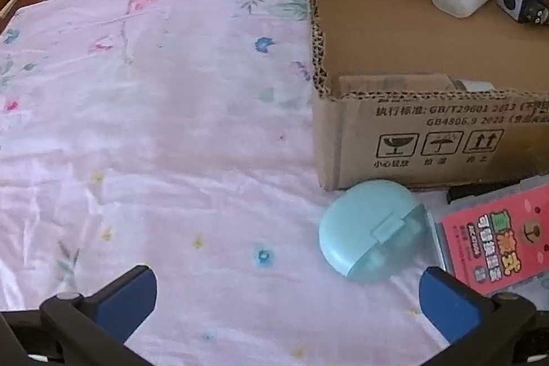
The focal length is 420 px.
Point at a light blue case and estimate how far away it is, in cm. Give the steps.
Pixel: (371, 237)
Endpoints: (338, 196), (407, 265)
Size in the image = sqrt((407 - 338)**2 + (265 - 196)**2) = 98 px
Real size ~ 5.0 cm
Distance from the camera = focal length * real size / size in the image = 420 * 5.0 / 98 = 21.4 cm
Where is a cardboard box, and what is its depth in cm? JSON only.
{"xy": [506, 137], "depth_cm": 19.6}
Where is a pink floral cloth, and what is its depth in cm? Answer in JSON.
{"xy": [124, 131], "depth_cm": 26.6}
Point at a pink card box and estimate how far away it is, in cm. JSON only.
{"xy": [510, 237], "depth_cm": 19.1}
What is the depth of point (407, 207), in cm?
20.6
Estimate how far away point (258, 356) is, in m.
0.186
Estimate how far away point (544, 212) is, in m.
0.194
